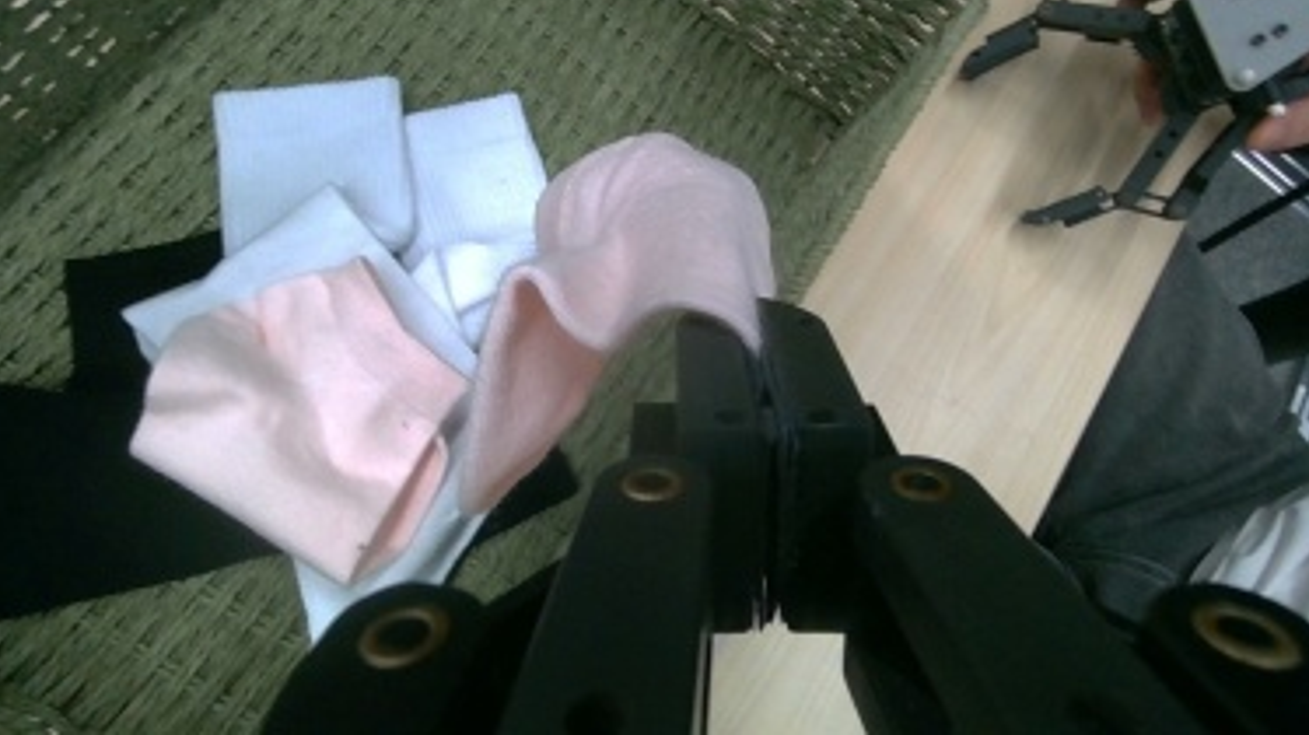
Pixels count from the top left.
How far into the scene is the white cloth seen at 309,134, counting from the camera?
about 29 cm

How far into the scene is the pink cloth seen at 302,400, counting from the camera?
about 24 cm

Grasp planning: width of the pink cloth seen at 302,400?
about 9 cm

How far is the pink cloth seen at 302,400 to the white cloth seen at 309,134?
about 12 cm

